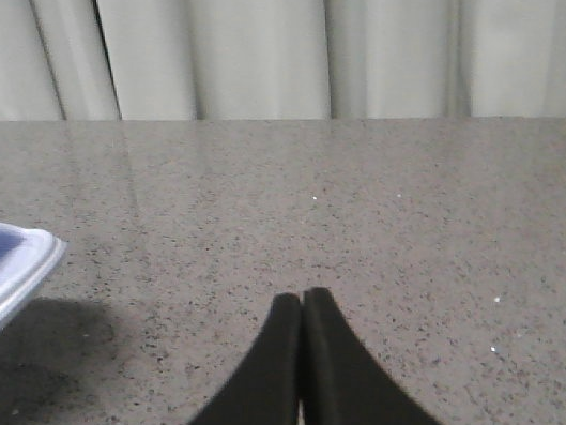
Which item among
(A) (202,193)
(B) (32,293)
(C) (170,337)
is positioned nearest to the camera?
(B) (32,293)

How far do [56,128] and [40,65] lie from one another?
7.8 centimetres

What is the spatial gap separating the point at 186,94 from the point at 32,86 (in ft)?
0.630

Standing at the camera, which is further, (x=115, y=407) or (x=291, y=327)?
(x=115, y=407)

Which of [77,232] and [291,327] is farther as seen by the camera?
[77,232]

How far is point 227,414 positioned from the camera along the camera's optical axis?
72 millimetres

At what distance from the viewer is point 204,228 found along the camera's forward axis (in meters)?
0.420

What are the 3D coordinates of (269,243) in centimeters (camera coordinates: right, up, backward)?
(-1.0, -2.3, -39.5)

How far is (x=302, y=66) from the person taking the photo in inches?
23.32

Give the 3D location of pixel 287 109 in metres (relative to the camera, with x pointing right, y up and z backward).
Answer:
(0.005, 0.124, -0.628)

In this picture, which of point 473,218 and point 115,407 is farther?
point 473,218

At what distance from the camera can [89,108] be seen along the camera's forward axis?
65.8 centimetres

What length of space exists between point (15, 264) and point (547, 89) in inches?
21.57

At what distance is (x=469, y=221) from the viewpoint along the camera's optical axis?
0.404 metres

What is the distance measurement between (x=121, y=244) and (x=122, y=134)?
0.247 m

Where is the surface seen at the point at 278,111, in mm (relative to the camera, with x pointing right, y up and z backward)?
(-5, 123, -633)

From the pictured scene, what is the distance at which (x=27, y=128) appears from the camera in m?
0.653

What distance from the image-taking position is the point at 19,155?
1.906 feet

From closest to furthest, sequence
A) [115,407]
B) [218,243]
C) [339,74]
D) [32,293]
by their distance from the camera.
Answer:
[32,293], [115,407], [218,243], [339,74]

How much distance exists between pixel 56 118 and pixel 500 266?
22.10 inches

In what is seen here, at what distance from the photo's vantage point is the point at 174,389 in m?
0.278

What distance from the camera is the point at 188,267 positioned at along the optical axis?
37.5cm

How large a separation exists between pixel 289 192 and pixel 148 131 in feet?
0.792
